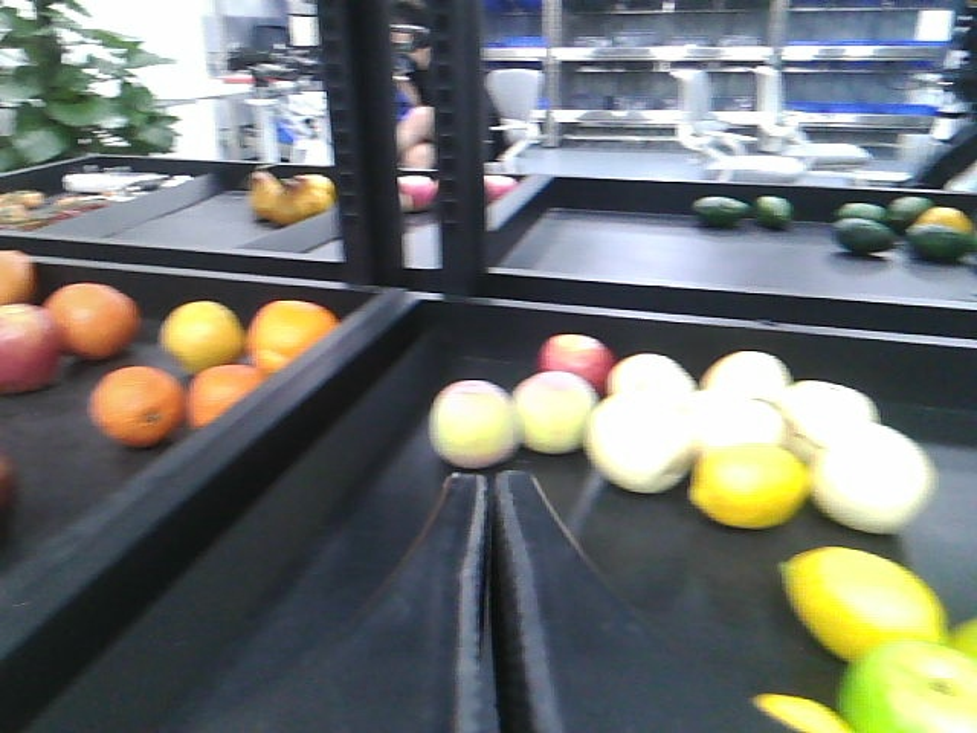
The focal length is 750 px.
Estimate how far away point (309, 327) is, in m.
0.806
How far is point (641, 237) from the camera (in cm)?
139.9
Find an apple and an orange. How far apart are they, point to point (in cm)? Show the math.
Apple: at (554, 400), depth: about 67.4 cm
Orange: at (138, 403), depth: about 68.2 cm
Gap in the image plane: about 37.3 cm
Depth gap = 68.2 - 67.4 = 0.8 cm
Distance = sqrt(gap in the image plane^2 + depth gap^2) = sqrt(37.3^2 + 0.8^2) = 37.3 cm
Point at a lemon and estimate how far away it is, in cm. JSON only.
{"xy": [857, 599], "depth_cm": 44.5}
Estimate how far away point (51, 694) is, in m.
0.406
